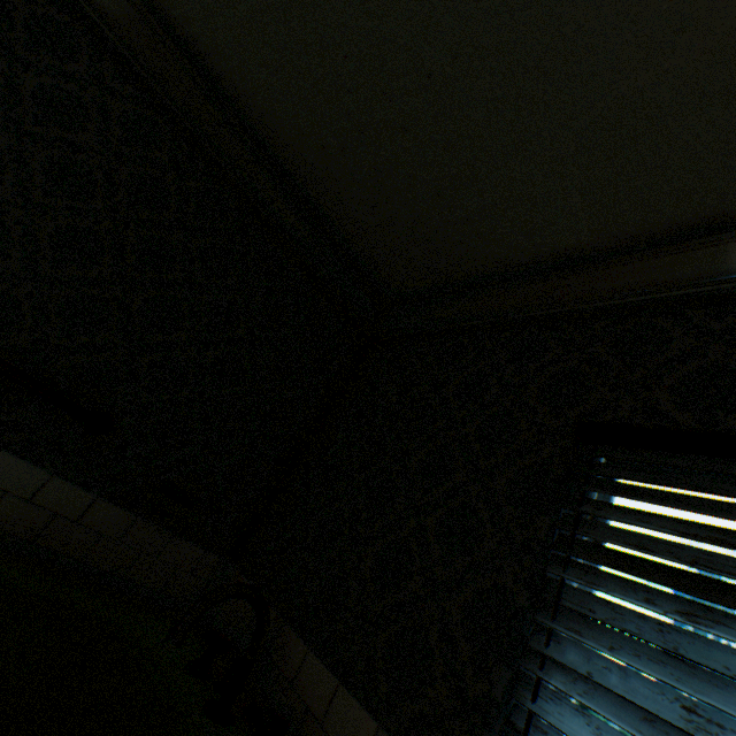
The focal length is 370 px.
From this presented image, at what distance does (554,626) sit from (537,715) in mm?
225

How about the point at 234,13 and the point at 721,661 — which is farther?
the point at 234,13

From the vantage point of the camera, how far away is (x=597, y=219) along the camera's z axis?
1.63 m

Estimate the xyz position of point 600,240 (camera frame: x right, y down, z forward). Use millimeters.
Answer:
(1077, -587, 1701)

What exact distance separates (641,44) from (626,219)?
0.62 meters

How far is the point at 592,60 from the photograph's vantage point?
1.25m

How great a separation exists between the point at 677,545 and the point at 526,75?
64.9 inches

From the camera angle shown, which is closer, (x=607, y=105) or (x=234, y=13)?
(x=607, y=105)

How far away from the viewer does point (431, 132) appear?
1688 millimetres

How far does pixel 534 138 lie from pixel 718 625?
5.55 ft

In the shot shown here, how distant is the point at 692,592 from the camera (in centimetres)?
95

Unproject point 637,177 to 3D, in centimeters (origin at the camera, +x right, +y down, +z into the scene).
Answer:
(106, -75, 144)

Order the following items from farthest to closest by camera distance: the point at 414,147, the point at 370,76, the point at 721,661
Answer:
the point at 414,147, the point at 370,76, the point at 721,661

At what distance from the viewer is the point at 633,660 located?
938 millimetres

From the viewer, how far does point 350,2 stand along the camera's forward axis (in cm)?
145

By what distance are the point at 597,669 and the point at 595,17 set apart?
6.30ft

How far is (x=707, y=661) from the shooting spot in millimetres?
865

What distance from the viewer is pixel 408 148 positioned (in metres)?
1.80

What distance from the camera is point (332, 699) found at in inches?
51.3

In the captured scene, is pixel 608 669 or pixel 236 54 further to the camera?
pixel 236 54

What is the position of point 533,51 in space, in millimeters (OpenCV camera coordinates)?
(583, -1120, 1301)

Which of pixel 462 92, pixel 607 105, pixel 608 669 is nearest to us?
pixel 608 669

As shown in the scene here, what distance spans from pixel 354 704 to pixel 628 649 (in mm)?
880
